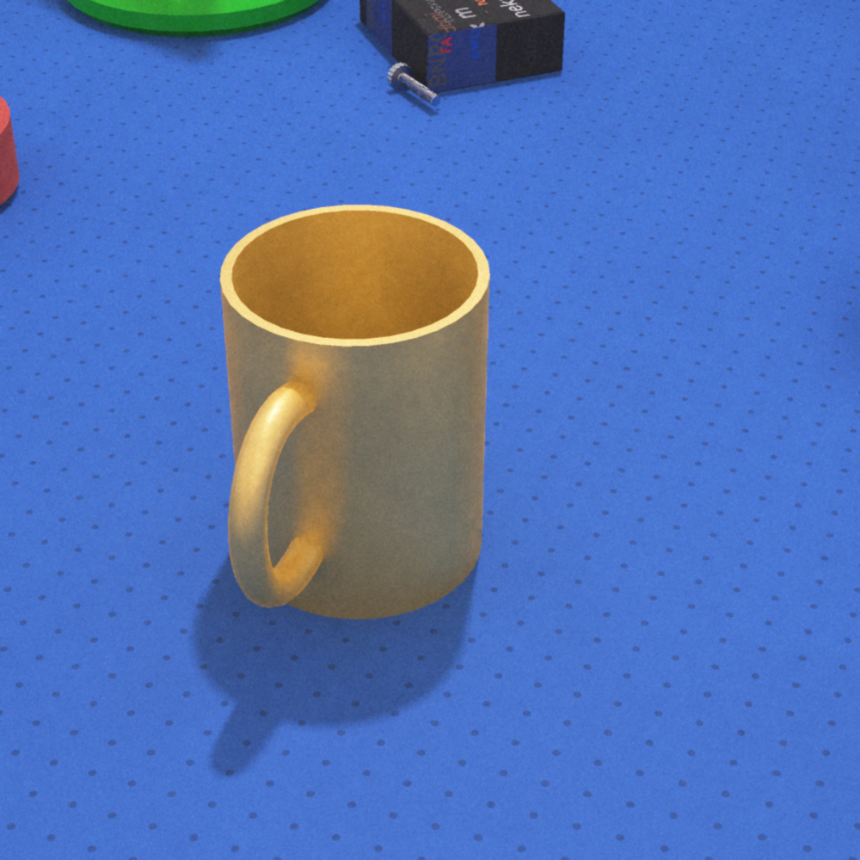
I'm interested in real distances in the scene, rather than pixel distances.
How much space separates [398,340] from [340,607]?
3.58 inches

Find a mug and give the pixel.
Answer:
(355, 409)

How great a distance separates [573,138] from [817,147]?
0.102m

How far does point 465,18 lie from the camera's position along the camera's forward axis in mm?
761

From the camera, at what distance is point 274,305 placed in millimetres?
501

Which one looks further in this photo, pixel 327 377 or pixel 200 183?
pixel 200 183

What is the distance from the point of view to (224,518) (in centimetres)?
53.1

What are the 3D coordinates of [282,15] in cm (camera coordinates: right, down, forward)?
(-6.9, -19.5, 81.9)

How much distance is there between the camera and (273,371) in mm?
452

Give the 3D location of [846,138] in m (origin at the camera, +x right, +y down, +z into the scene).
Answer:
(0.176, -0.123, 0.734)

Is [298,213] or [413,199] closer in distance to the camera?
[298,213]

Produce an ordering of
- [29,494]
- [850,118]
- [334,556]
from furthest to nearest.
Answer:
[850,118] > [29,494] > [334,556]

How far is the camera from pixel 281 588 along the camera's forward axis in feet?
1.504

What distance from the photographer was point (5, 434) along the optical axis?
564 millimetres

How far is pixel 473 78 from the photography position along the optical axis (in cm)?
76.9

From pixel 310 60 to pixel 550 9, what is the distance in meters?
0.112

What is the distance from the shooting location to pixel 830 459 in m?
0.556

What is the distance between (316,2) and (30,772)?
49.1cm
